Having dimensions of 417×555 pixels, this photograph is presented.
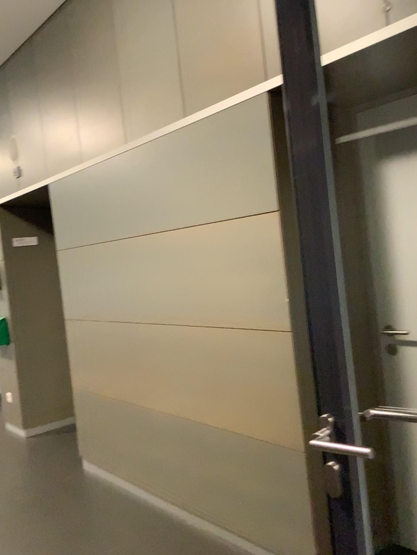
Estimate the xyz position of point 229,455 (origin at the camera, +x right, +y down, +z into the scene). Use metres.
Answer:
(0.10, 0.85, 2.54)

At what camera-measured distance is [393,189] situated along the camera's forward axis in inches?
89.5

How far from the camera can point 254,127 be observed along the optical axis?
218 centimetres

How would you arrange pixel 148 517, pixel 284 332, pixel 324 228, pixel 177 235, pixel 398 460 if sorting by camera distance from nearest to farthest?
1. pixel 324 228
2. pixel 284 332
3. pixel 398 460
4. pixel 177 235
5. pixel 148 517

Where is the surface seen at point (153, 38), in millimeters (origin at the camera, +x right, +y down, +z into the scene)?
(-279, -1209, 2635)

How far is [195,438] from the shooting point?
8.99ft

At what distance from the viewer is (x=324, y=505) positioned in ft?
5.57

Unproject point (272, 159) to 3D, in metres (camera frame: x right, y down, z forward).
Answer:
(0.26, -0.48, 2.13)

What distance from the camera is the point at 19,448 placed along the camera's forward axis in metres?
4.35

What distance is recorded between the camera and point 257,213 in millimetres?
2238

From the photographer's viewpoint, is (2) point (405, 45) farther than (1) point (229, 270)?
No

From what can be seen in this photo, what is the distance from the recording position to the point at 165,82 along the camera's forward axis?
8.54ft

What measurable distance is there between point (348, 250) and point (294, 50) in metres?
1.42

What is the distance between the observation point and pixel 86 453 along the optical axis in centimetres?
371

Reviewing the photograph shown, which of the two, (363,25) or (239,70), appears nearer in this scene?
(363,25)

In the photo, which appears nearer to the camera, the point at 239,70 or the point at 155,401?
the point at 239,70

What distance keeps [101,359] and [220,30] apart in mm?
2106

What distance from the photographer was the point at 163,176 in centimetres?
270

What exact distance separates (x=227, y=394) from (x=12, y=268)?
293 centimetres

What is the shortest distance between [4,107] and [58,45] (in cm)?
106

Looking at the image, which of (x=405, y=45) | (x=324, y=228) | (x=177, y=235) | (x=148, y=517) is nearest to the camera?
(x=324, y=228)

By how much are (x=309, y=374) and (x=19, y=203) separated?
3487 millimetres

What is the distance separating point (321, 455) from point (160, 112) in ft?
6.68
